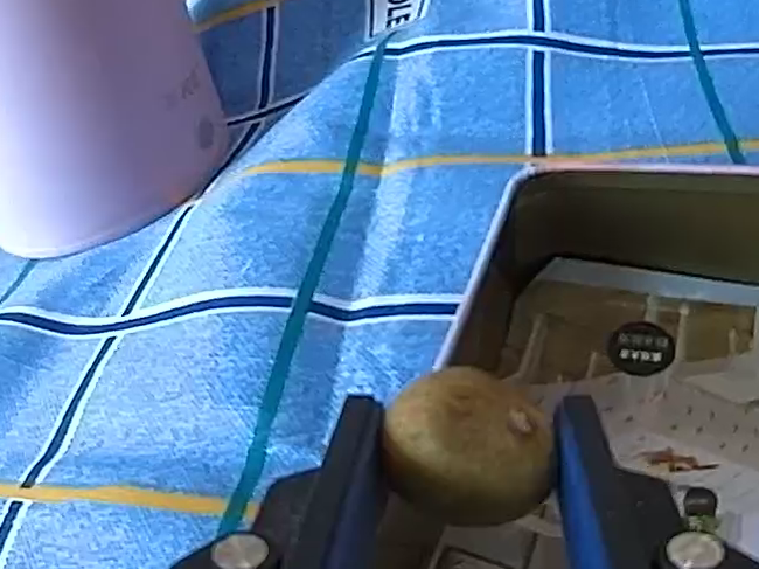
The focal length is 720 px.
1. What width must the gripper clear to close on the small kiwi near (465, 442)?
It measures about 1.0 inches.
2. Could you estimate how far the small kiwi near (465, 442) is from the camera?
The small kiwi near (465, 442) sits about 4.1 inches away.
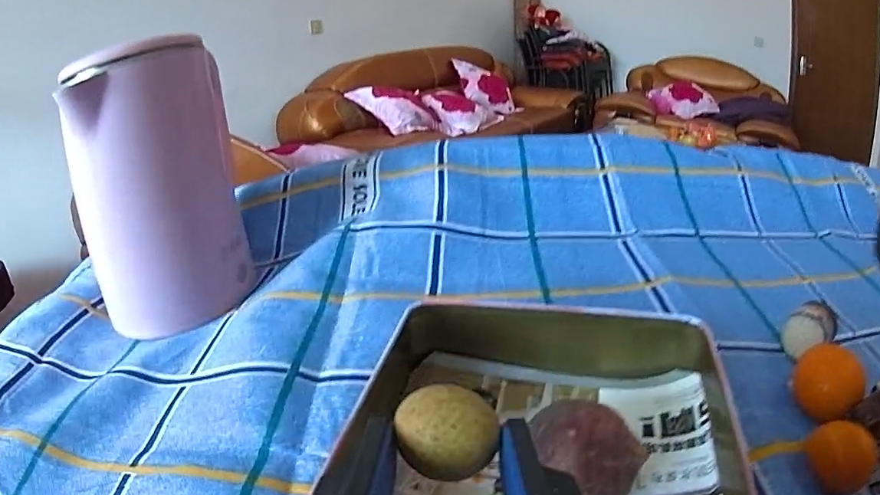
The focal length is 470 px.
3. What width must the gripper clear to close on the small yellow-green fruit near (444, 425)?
It measures about 1.0 inches.
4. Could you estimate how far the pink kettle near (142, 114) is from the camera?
The pink kettle near (142, 114) sits about 9.4 inches away.
